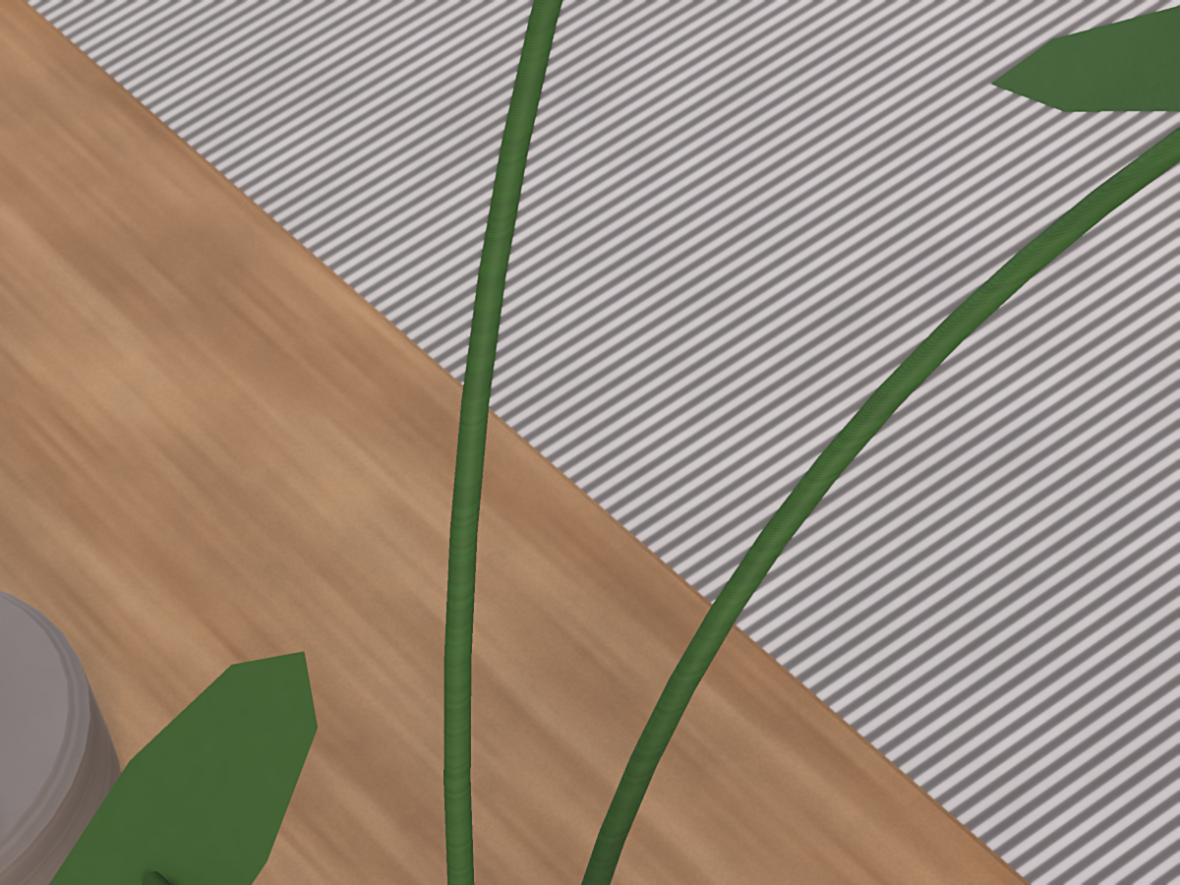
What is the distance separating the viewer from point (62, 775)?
0.921 meters

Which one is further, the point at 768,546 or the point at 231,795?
the point at 231,795

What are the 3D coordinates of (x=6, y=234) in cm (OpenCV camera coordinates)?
(-16.1, -5.7, 111.8)

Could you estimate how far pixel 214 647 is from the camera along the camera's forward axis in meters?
0.988

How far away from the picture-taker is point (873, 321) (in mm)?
2215

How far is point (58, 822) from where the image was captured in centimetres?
91.8

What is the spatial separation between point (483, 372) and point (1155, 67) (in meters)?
0.105

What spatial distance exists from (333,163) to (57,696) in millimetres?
1484

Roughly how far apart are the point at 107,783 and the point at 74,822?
0.021 m

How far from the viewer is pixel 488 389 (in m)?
0.561

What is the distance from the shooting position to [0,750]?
36.51 inches

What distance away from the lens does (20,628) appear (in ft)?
3.132

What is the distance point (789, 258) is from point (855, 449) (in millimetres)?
1708

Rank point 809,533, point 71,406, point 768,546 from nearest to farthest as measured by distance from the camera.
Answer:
point 768,546 → point 71,406 → point 809,533

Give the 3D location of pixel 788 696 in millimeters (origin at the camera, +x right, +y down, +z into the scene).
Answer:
(46, 59, 940)

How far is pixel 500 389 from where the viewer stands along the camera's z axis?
7.328 feet

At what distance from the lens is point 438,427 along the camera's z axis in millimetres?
1029

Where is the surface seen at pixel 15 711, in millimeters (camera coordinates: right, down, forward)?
(-132, 62, 936)

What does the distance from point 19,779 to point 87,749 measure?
1.8 cm

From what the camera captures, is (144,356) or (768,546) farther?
(144,356)

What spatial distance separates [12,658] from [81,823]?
0.046 m

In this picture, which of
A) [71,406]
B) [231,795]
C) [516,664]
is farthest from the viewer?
[71,406]

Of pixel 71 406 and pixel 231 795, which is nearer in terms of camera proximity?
pixel 231 795
